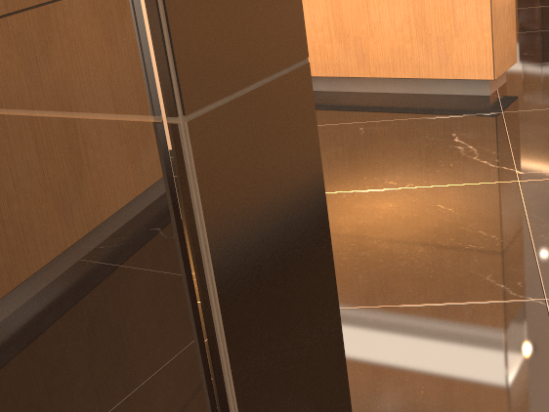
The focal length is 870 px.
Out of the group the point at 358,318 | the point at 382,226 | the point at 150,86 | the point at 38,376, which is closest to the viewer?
the point at 38,376

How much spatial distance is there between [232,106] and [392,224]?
1.84 m

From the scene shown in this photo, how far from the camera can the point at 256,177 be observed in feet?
5.06

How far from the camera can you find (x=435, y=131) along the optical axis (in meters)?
4.20

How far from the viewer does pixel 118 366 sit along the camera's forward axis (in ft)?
4.11

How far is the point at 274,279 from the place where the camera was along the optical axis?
162 centimetres

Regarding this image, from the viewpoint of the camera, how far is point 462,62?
4626 millimetres

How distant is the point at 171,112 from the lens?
4.46ft

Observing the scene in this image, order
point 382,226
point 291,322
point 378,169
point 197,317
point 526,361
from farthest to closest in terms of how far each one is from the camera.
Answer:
point 378,169
point 382,226
point 526,361
point 291,322
point 197,317

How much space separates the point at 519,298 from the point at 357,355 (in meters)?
0.55

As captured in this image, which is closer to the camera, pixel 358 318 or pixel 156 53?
pixel 156 53

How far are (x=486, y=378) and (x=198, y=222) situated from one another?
3.65 feet

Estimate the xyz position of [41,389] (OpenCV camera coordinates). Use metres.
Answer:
(-0.28, 0.22, 1.10)

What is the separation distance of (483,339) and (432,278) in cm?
41

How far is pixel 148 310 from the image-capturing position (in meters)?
1.33

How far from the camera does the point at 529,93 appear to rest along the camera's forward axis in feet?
15.1

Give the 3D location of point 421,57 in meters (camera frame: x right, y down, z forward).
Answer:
(0.82, -0.83, 4.74)

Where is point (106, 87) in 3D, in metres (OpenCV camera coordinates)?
(-0.23, -0.16, 1.21)

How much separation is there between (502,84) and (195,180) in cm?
379

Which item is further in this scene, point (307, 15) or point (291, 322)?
point (307, 15)

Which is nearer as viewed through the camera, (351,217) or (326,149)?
(351,217)

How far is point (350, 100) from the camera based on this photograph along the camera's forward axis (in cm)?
496

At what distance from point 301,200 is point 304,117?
16cm
